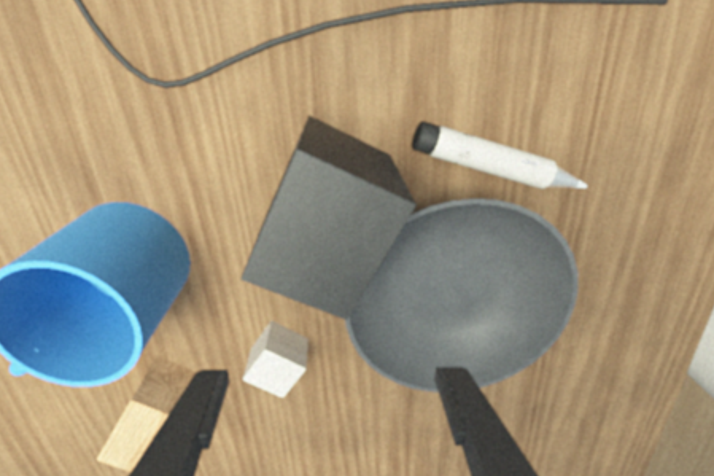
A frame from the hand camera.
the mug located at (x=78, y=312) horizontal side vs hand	left
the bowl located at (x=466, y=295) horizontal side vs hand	right
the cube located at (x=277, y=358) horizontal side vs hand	left
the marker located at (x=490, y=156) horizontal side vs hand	right
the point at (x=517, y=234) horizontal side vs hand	right
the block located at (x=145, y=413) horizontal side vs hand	left
